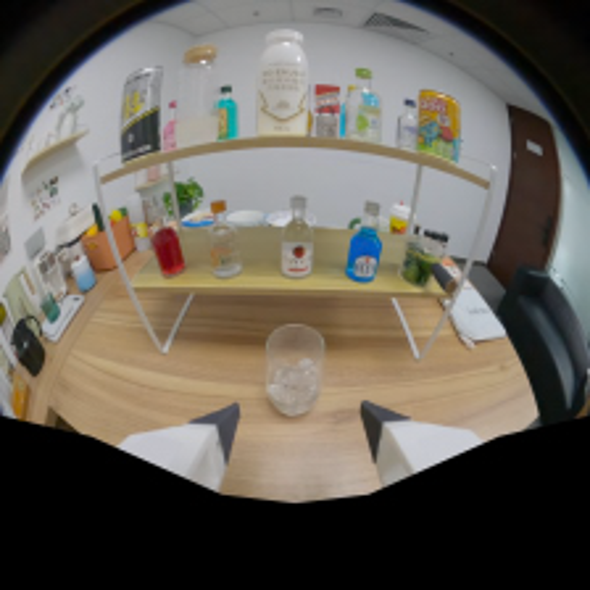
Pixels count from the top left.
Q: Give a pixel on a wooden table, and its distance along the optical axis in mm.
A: (159, 375), 336 millimetres
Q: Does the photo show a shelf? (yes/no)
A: yes
